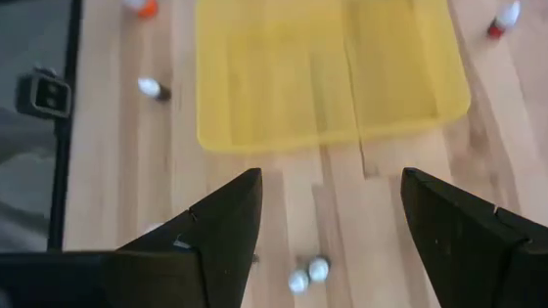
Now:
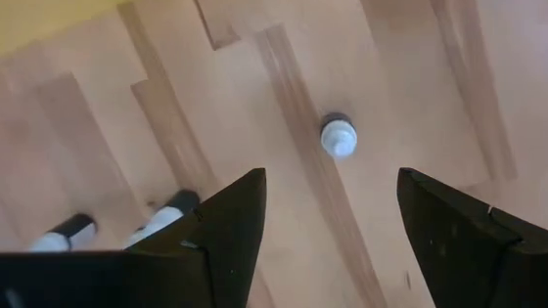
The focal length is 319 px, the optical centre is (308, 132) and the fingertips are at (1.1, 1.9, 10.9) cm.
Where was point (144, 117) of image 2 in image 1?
[313, 204]
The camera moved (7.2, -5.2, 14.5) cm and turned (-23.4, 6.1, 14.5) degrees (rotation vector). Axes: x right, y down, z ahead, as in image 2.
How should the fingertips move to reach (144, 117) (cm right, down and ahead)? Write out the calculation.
In image 1: (313, 204)
Lens distortion: small
With the camera's turn undone = (313, 204) rotated by (23.4, -6.1, -14.5) degrees = (280, 74)
Shift in x = 280 - 144 = 136 px
Pixels from centre = 280 - 308 = -28 px
Depth = (focal length * move right - pixels from centre * move ahead) / shift = (319 * 7.2 - (-28) * 14.5) / 136 = (2296.8 - (-406)) / 136 = 2702.8 / 136 = 19.9 cm
Right of the camera = (x - centre x) * depth / focal length = (144 - 308) * 19.9 / 319 = -10.2 cm
Down from the camera = (y - centre y) * depth / focal length = (117 - 132) * 19.9 / 319 = -0.9 cm
From the fingertips = (right, down, depth) - fingertips = (-10.2, -0.9, 19.9) - (1.1, 1.9, 10.9) = (-11.3, -2.8, 9.0) cm
Between the fingers? no
